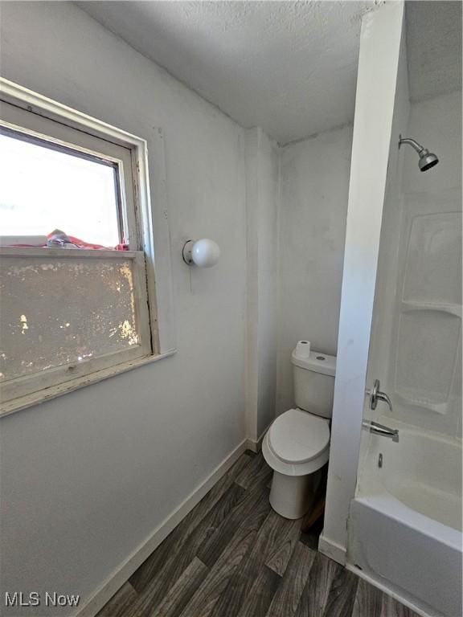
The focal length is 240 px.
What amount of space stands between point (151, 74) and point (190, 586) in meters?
2.21

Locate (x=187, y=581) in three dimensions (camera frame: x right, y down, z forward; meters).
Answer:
(-0.20, 1.22, 1.08)

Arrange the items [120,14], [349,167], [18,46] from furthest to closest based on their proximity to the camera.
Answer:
[349,167]
[120,14]
[18,46]

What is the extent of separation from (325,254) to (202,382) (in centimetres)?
117

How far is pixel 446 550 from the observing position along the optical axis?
34.8 inches

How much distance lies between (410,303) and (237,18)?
1537mm

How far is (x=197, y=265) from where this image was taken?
123 cm

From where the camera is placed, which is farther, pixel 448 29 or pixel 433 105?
pixel 433 105

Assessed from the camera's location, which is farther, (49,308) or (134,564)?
(134,564)

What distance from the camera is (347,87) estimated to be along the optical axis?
1.17 meters

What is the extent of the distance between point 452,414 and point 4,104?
2.37 m

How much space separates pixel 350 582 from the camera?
1.07m

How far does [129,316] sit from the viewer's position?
1.07m

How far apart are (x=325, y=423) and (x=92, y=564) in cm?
129

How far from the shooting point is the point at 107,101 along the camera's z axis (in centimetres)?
88

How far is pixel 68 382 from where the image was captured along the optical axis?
865mm

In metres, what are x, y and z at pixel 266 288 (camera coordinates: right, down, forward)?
(0.25, -0.14, 1.74)

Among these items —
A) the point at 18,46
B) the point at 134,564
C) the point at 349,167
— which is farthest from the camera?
the point at 349,167

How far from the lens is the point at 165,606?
3.29 ft

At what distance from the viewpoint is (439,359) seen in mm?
1389

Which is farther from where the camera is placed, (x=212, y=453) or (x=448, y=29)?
(x=212, y=453)

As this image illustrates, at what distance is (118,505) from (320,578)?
96 cm

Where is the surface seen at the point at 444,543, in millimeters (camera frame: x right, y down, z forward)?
(777, 860, 886)
